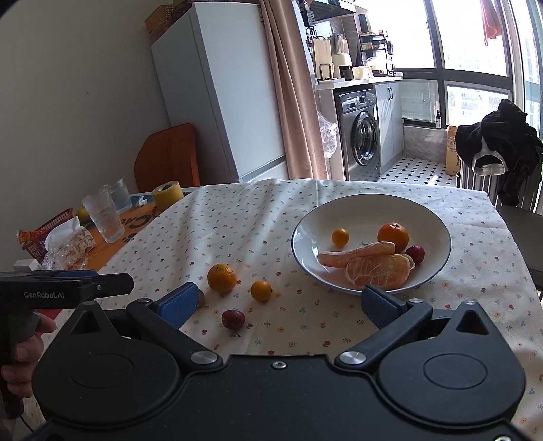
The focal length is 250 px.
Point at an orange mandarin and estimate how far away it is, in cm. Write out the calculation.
Pixel: (221, 277)
Edges: (211, 268), (232, 289)
Apparent size = √((232 − 211)² + (289 − 268)²) = 30 px
Actual size ≈ 3.9 cm
Distance from the camera = focal length × actual size / apparent size = 250 × 3.9 / 30 = 32.5 cm
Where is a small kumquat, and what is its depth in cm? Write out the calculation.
Pixel: (261, 290)
Edges: (253, 282), (269, 299)
Apparent size = √((269 − 253)² + (299 − 282)²) = 23 px
Actual size ≈ 2.7 cm
Distance from the camera = focal length × actual size / apparent size = 250 × 2.7 / 23 = 29.3 cm
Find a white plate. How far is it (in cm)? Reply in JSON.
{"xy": [373, 203], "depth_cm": 37.5}
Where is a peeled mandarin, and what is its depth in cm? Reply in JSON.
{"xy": [377, 272], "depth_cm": 25.6}
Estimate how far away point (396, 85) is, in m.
2.074
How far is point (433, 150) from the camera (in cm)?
227.6
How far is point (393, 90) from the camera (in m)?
2.036
